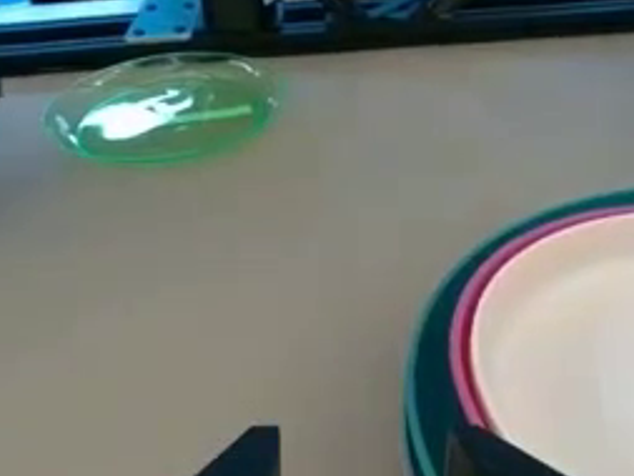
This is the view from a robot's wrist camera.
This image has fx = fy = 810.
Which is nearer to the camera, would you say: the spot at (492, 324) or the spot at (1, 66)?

spot at (492, 324)

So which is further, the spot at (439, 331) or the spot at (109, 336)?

spot at (109, 336)

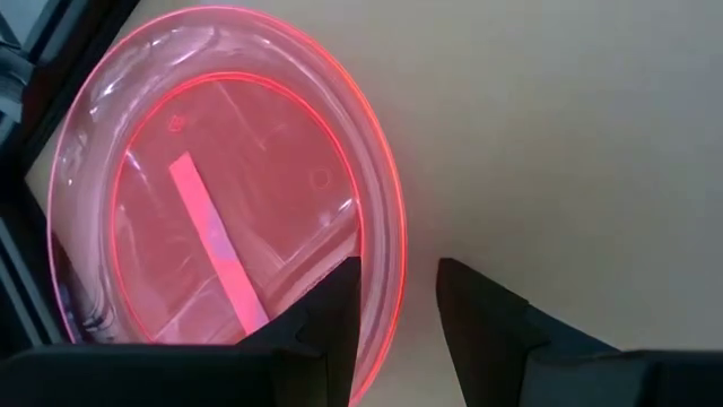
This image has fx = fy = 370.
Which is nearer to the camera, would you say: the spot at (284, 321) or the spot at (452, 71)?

spot at (284, 321)

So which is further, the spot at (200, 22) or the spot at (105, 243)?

spot at (105, 243)

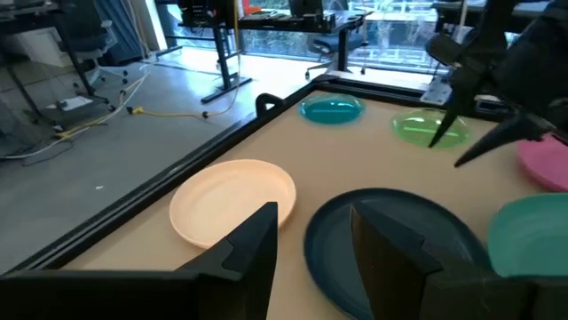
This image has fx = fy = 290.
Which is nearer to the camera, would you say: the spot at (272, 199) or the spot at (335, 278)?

spot at (335, 278)

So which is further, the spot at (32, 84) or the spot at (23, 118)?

spot at (32, 84)

